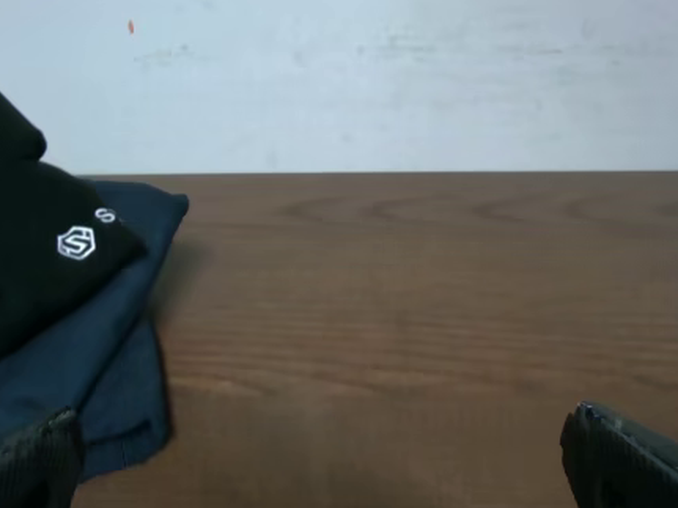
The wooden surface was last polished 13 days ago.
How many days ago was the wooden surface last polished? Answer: It was last polished 13 days ago.
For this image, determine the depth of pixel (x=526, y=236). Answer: Around 487 mm.
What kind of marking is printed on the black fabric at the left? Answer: It has a white hexagon-shaped logo with an S-like design inside.
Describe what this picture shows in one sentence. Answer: Dark blue and black fabric lies at the left of a brown wood-grain surface in front of a pale, marked wall, with the dark tips of an open gripper at the lower corners.
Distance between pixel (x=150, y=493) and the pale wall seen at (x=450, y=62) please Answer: Estimated: 492 mm.
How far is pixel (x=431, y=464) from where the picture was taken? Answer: Roughly 278 mm.
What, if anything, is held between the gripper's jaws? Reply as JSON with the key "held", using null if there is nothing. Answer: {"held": null}
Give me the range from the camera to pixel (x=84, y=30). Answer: The camera is 525 mm from pixel (x=84, y=30).
